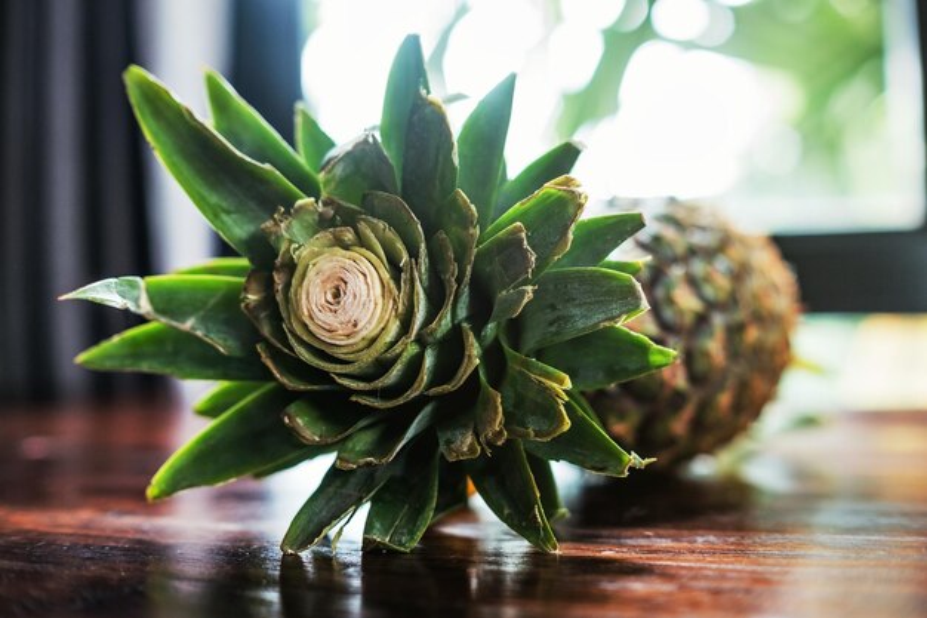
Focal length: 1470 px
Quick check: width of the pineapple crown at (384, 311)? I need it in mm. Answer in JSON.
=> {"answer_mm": 179}
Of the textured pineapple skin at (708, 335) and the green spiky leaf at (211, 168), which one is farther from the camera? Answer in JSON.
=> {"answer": "textured pineapple skin"}
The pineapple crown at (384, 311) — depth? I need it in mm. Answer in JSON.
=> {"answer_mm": 442}
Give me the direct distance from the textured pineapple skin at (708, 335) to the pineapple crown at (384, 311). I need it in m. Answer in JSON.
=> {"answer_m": 0.184}
